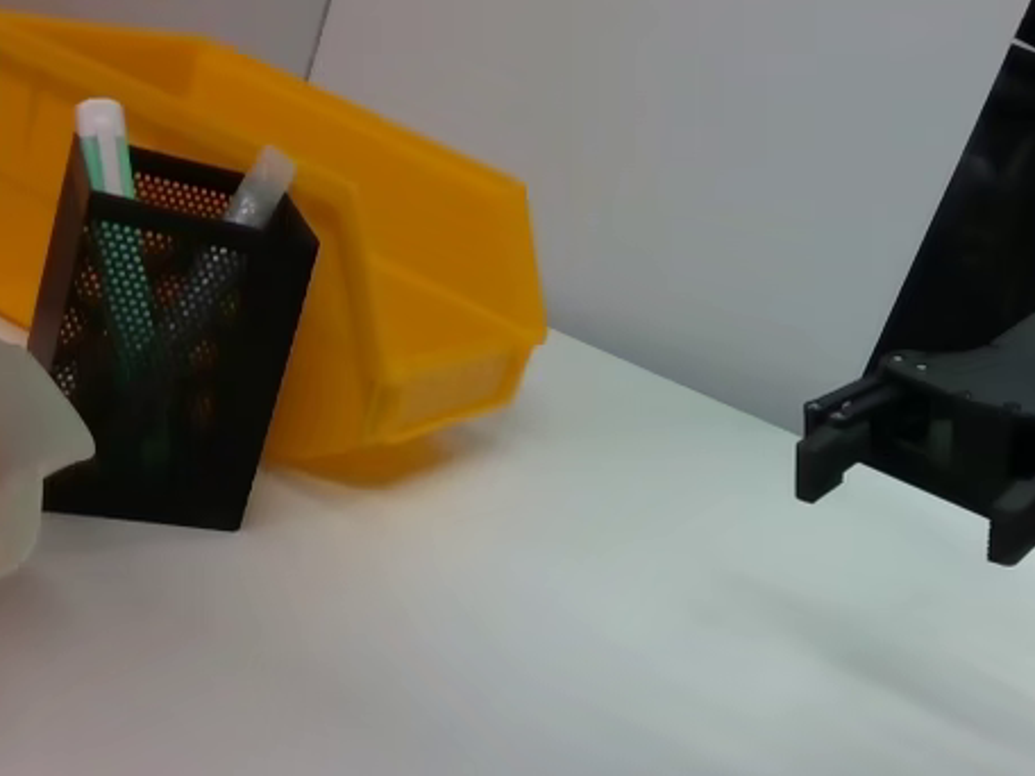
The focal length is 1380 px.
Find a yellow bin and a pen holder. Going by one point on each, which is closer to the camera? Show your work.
Yellow bin: pixel (421, 330), depth ~ 63.5 cm
Pen holder: pixel (166, 307), depth ~ 44.1 cm
Depths: 44.1 < 63.5
Closer to the camera: pen holder
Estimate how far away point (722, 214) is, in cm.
88.0
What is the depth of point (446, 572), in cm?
51.7
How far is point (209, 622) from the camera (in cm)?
42.9
